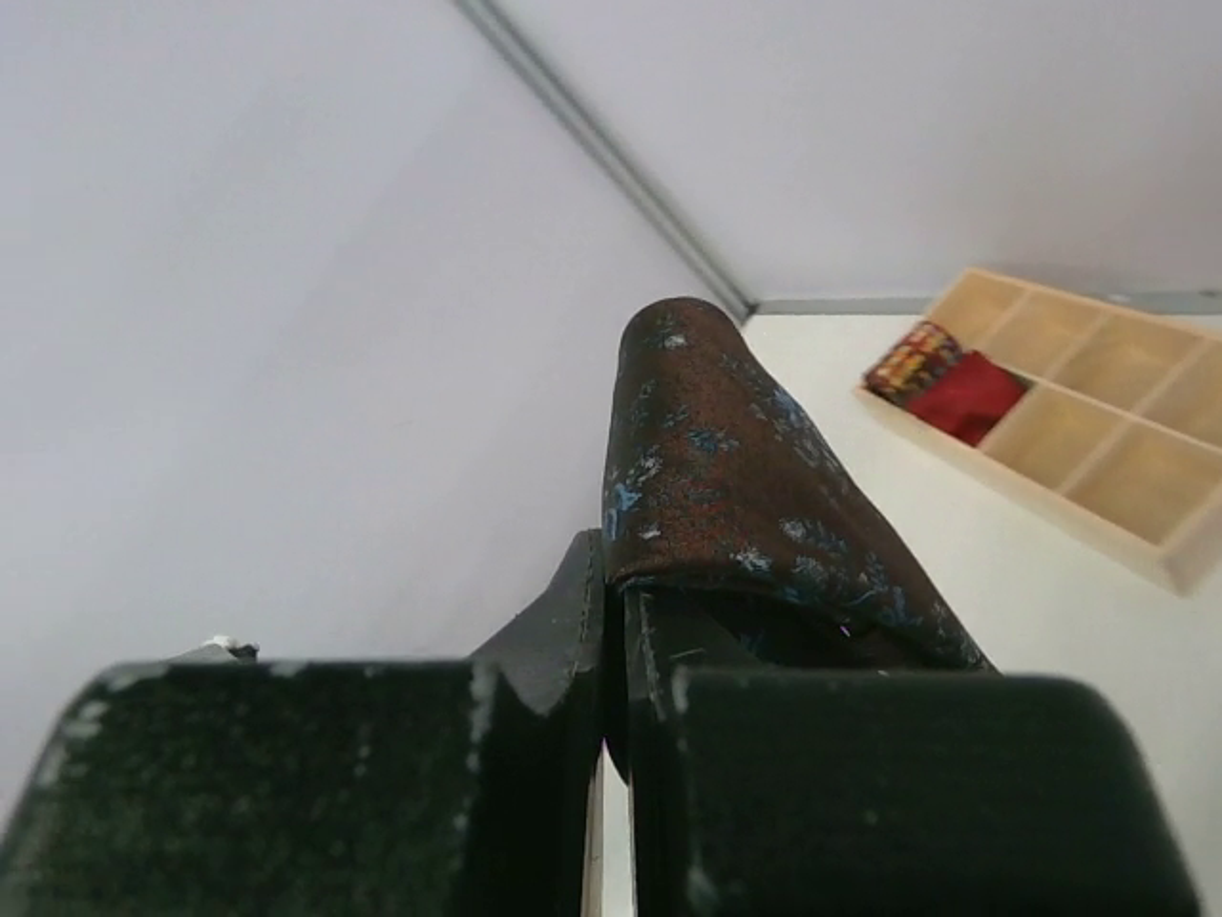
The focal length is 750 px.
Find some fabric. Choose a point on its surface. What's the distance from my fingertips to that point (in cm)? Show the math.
Where the fingertips would meet: at (606, 540), depth ≈ 14.9 cm
Fabric: at (978, 392), depth ≈ 60.0 cm
Ahead = object depth - fingertip depth = 60.0 - 14.9 = 45.1 cm
Right of the fingertips ≈ 29.8 cm
Down from the fingertips ≈ -6.8 cm
Total distance = √(ahead² + right² + down²) = √(45.1² + 29.8² + (-6.8)²) = 54.5 cm
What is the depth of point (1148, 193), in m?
0.549
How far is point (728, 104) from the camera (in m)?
0.717
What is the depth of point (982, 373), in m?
0.601
